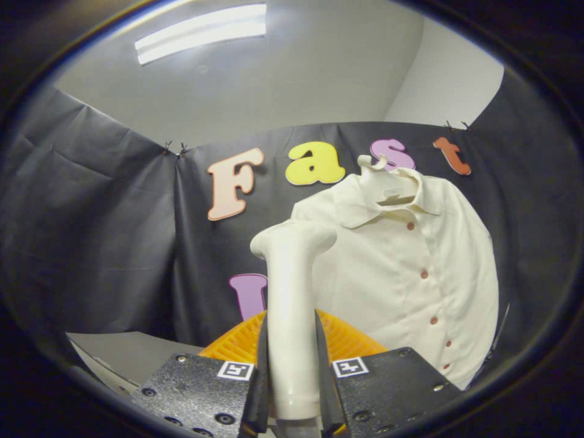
> Let me know the depth of the shirt at (417, 267). Write "N/A" for anything that's not in the picture.
about 274 mm
> Estimate the true distance between the surface at (210, 118) and the surface at (200, 146).
about 1340 mm
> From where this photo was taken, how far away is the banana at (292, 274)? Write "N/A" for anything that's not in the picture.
N/A
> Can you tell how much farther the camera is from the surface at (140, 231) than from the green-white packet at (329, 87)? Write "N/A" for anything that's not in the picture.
N/A
